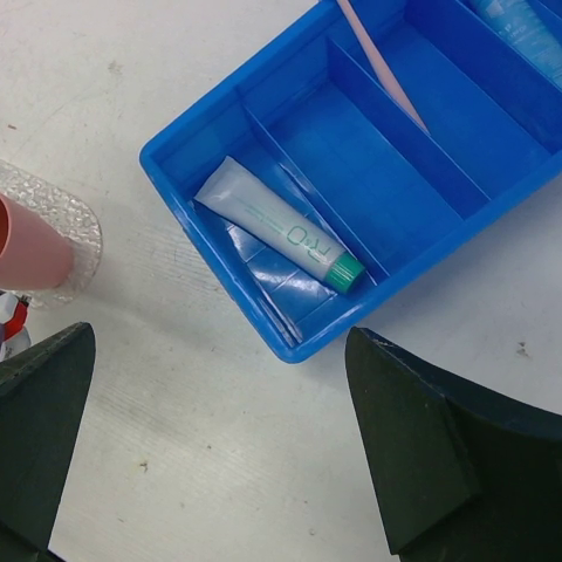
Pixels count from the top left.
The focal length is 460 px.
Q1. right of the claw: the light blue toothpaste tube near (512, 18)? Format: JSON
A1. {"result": true}

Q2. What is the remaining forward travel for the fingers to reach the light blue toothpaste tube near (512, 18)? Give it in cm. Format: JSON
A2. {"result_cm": 29.4}

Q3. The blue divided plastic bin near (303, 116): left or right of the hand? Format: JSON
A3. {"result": "right"}

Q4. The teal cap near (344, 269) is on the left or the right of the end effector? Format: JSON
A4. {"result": "right"}

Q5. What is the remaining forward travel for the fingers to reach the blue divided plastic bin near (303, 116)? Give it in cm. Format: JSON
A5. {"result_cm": 28.9}

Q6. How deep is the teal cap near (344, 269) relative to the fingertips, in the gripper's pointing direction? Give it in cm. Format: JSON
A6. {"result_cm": 14.5}

